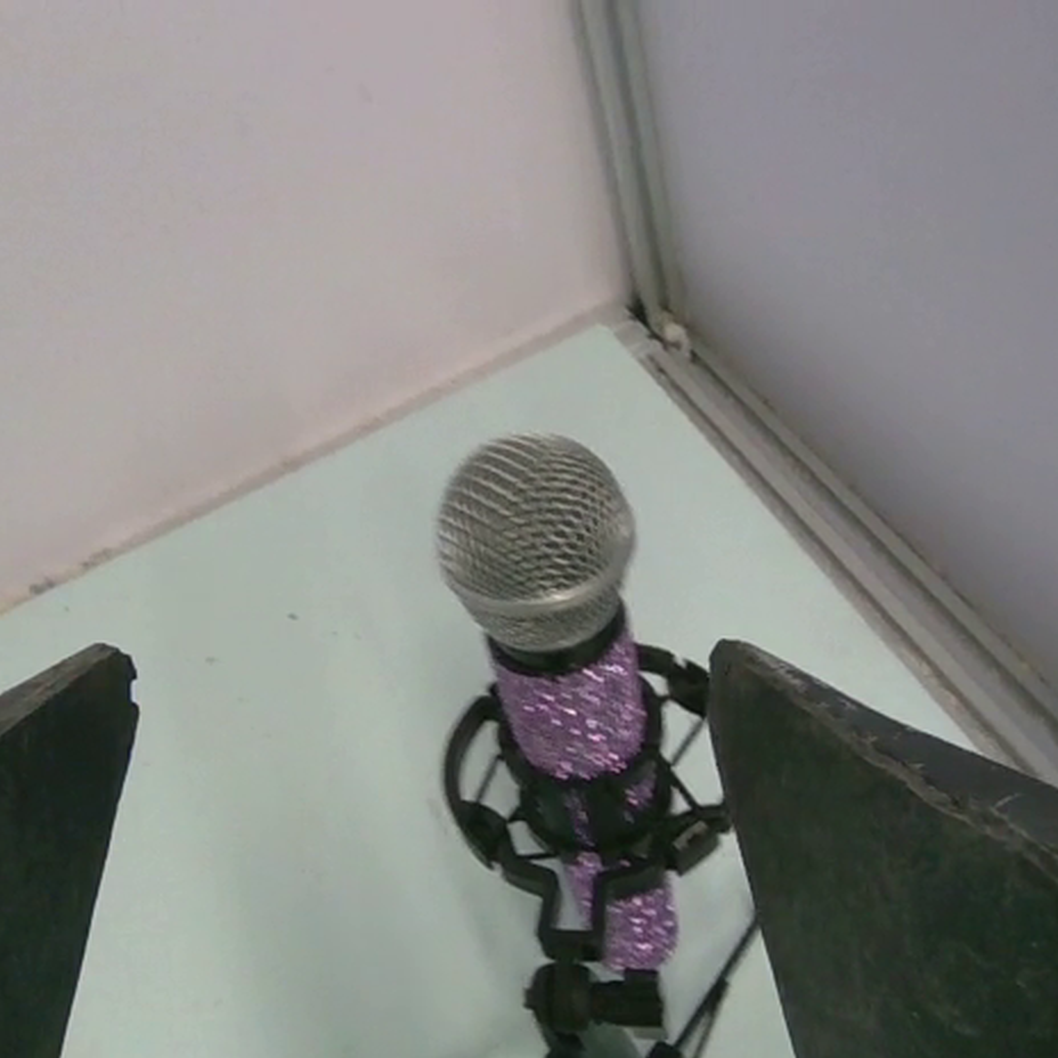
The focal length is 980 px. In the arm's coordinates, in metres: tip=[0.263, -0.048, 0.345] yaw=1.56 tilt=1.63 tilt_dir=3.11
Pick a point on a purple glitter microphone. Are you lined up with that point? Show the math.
Purple glitter microphone: pixel (532, 530)
Spot straight below the gripper: (613, 991)
Error right in the image: about 0.008 m, after correcting for the viewing angle (in raw pixels, the point is left of the landing spot)
Error up in the image: about 0.080 m
Image right, in the arm's axes = (cos(yaw), sin(yaw)) = (cos(1.56), sin(1.56)) = (0.011, 1.000)
Image up, in the arm's axes = (-sin(yaw), cos(yaw)) = (-1.000, 0.011)
Move = error right * image right + error up * image up = 0.008 * (0.011, 1.000) + 0.080 * (-1.000, 0.011) = (-0.080, 0.009) m
Goal = tip + move = (0.263, -0.048) + (-0.080, 0.009) = (0.183, -0.039) m
Length of the move = sqrt((-0.080)^2 + 0.009^2) = 0.081 m
Lined up (within 0.02 m)? 0.081 >= 0.02, so no
